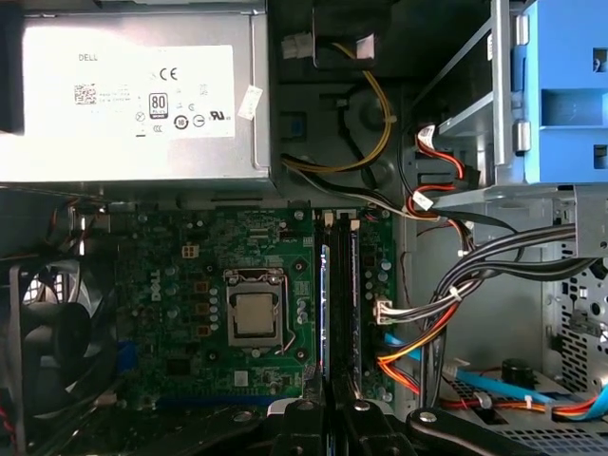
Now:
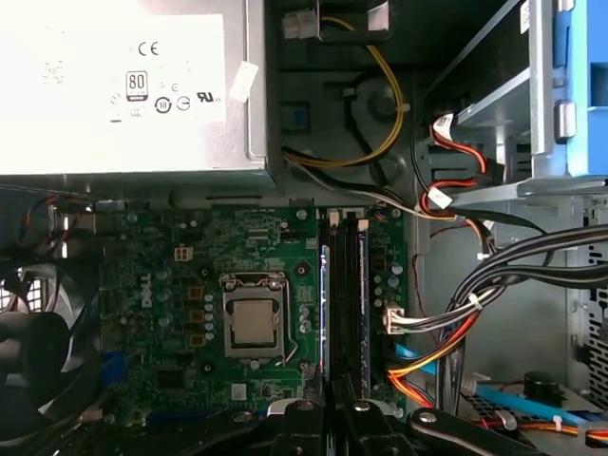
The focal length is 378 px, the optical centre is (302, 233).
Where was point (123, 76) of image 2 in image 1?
[147, 97]
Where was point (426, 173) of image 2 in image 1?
[412, 177]
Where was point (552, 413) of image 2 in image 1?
[524, 394]
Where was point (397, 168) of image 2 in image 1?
[386, 172]
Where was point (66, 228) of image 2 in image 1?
[83, 228]
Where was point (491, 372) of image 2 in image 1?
[472, 359]
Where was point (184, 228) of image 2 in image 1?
[191, 228]
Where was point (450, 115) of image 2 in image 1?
[432, 126]
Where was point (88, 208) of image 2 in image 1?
[102, 209]
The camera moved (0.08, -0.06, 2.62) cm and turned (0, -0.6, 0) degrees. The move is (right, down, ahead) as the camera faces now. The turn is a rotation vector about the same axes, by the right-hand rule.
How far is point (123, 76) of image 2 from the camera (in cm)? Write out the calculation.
Match in image 1: (147, 97)
Lens distortion: small
Corrected for the turn = (147, 97) rotated by (0, 0.6, 0) degrees = (152, 98)
Parallax in x = 152 - 123 = 29 px
Pixels from centre = 152 - 302 = -150 px
Depth = (focal length · move right - pixels from centre · move ahead) / parallax = (378 · 0.08 - (-150) · 2.62) / 29 = (30.24 - (-393)) / 29 = 423.24 / 29 = 14.6 cm
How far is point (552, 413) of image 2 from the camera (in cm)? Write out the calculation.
Match in image 1: (524, 394)
Lens distortion: small
Corrected for the turn = (524, 394) rotated by (0, 0.6, 0) degrees = (529, 395)
Parallax in x = 529 - 552 = -23 px
Pixels from centre = 529 - 302 = 227 px
Depth = (focal length · move right - pixels from centre · move ahead) / parallax = (378 · 0.08 - 227 · 2.62) / (-23) = (30.24 - 594.74) / (-23) = -564.5 / (-23) = 24.5 cm
